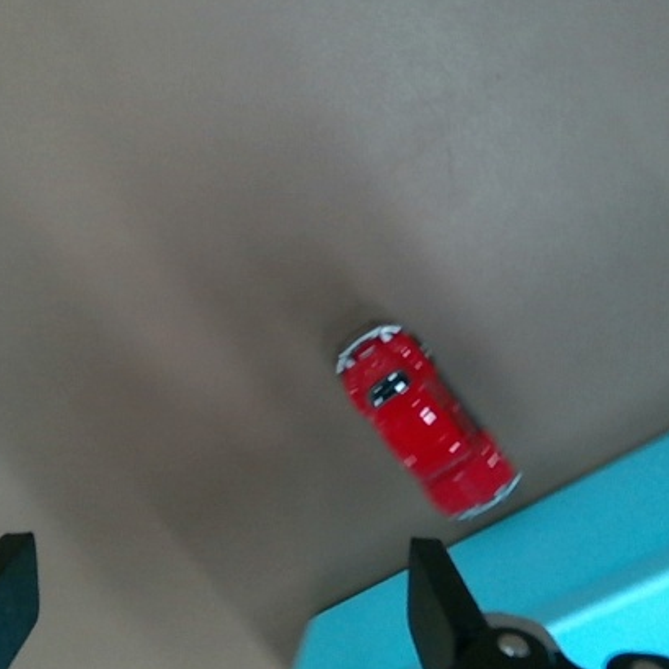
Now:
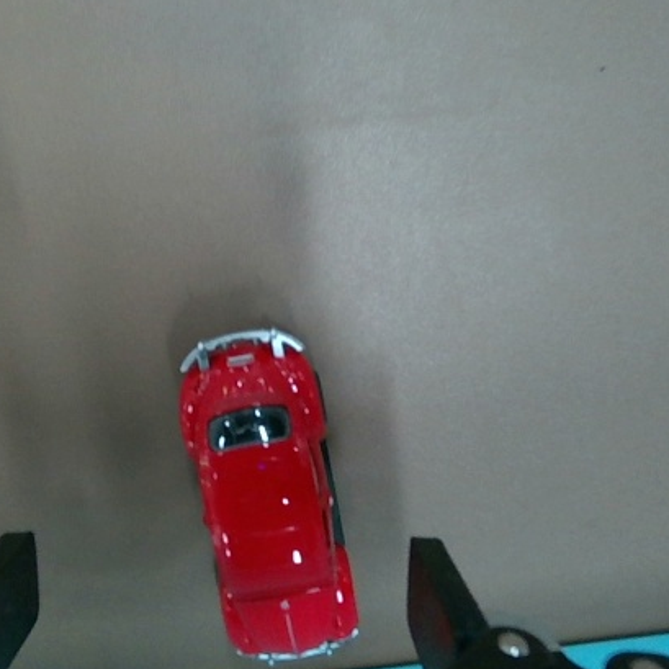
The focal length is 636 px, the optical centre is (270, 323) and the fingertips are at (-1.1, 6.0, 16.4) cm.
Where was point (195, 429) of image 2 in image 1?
[360, 401]
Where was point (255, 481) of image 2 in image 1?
[406, 416]
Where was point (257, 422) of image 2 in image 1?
[392, 383]
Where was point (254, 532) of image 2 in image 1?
[420, 444]
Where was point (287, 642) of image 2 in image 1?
[470, 501]
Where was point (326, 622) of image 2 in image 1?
[492, 479]
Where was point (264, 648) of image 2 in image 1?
[460, 510]
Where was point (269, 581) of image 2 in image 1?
[441, 468]
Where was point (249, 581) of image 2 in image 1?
[430, 472]
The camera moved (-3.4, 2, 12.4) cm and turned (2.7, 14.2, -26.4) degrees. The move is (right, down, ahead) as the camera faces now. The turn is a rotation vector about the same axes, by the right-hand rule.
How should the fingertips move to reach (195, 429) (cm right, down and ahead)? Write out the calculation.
In image 1: (360, 401)
Lens distortion: small
With the camera's turn undone = (360, 401) rotated by (-2.7, -14.2, 26.4) degrees = (156, 427)
Disparity in x = 156 − 195 = -39 px
Pixels from centre = 156 − 270 = -114 px
Depth = (focal length × move right − pixels from centre × move ahead) / disparity = (636 × (-3.4) − (-114) × 12.4) / (-39) = (-2162.4 − (-1413.6)) / (-39) = -748.8 / (-39) = 19.2 cm
Right of the camera = (x − centre x) × depth / focal length = (195 − 270) × 19.2 / 636 = -2.3 cm
Down from the camera = (y − centre y) × depth / focal length = (429 − 323) × 19.2 / 636 = 3.2 cm
Offset = (right, down, depth) − fingertips = (-2.3, 3.2, 19.2) − (-1.1, 6.0, 16.4) = (-1.2, -2.8, 2.8) cm
Between the fingers? no
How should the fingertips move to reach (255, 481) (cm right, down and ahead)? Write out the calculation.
In image 1: (406, 416)
Lens distortion: small
With the camera's turn undone = (406, 416) rotated by (-2.7, -14.2, 26.4) degrees = (190, 460)
Disparity in x = 190 − 255 = -65 px
Pixels from centre = 190 − 270 = -80 px
Depth = (focal length × move right − pixels from centre × move ahead) / disparity = (636 × (-3.4) − (-80) × 12.4) / (-65) = (-2162.4 − (-992)) / (-65) = -1170.4 / (-65) = 18.0 cm
Right of the camera = (x − centre x) × depth / focal length = (255 − 270) × 18.0 / 636 = -0.4 cm
Down from the camera = (y − centre y) × depth / focal length = (481 − 323) × 18.0 / 636 = 4.5 cm
Offset = (right, down, depth) − fingertips = (-0.4, 4.5, 18.0) − (-1.1, 6.0, 16.4) = (0.7, -1.5, 1.6) cm
Between the fingers? no
